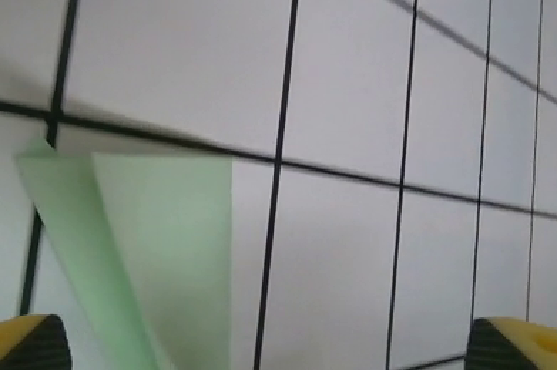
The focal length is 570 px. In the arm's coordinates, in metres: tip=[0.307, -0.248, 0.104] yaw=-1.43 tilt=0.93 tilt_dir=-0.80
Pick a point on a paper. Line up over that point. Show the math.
Paper: at (137, 225)
Going straight down, the gripper lands at: (16, 263)
Offset right in the picture ≈ 0.040 m
Offset up in the picture ≈ 0.007 m
Picture right, in the arm's axes = (cos(yaw), sin(yaw)) = (cos(-1.43), sin(-1.43)) = (0.140, -0.990)
Picture up, in the arm's axes = (-sin(yaw), cos(yaw)) = (0.990, 0.140)
Move = offset right × picture right + offset up × picture up = 0.040 × (0.140, -0.990) + 0.007 × (0.990, 0.140) = (0.013, -0.039) m
New position = tip + move = (0.307, -0.248) + (0.013, -0.039) = (0.320, -0.287) m
Distance to move = √(0.013² + (-0.039)²) = 0.041 m
Lined up already (within 0.02 m)? 0.041 ≥ 0.02, so no
